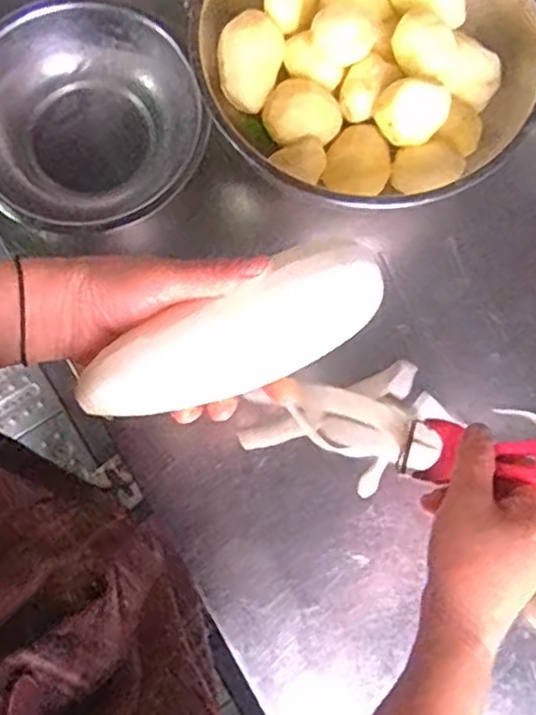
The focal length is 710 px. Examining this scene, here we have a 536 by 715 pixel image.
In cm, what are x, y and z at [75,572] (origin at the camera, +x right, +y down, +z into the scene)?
(-7.0, 7.8, 25.8)

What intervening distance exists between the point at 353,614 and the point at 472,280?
0.865 feet

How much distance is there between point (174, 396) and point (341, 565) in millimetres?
208

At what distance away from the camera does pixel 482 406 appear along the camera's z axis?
0.535 metres

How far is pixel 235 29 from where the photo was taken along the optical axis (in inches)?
20.70

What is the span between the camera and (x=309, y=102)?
53.0 cm

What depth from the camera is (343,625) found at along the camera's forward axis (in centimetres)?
50.4

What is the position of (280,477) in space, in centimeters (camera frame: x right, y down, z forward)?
(0.9, 8.7, 51.7)

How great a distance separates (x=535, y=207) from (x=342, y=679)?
1.267 feet

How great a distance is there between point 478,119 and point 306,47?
14.4cm

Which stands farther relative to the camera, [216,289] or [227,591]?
[227,591]

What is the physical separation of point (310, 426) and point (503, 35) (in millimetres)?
334

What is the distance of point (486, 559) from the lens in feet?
1.217

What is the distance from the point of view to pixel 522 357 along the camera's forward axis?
1.804 feet

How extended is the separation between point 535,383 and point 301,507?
0.202 metres

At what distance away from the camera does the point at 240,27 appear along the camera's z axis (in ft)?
1.728

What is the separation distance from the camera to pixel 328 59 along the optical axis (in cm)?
54.3

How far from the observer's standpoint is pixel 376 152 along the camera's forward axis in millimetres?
513

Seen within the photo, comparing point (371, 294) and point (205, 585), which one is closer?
point (371, 294)

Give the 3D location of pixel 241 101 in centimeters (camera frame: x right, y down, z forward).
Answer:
(-2.1, -20.0, 54.4)

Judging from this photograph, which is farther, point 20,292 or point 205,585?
point 205,585
